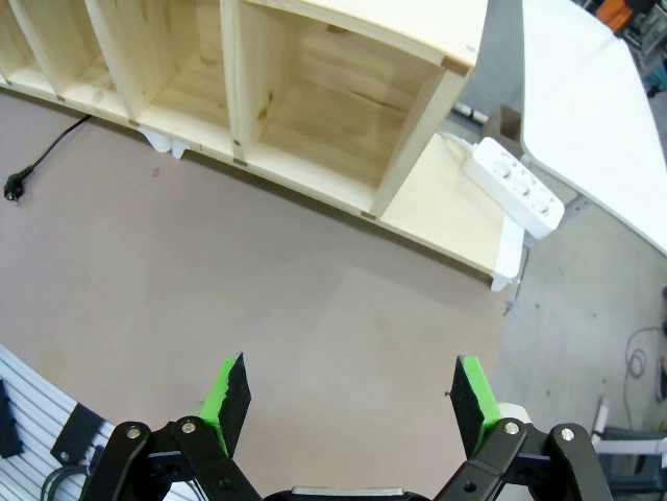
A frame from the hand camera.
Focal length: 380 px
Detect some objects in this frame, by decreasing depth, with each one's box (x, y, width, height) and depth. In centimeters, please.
1. cardboard box: [483, 104, 41, 56], 163.0 cm
2. white table: [522, 0, 145, 254], 80.9 cm
3. wooden shelf unit: [0, 0, 504, 276], 54.6 cm
4. white power strip: [464, 137, 100, 102], 53.2 cm
5. black power plug: [4, 115, 87, 89], 45.9 cm

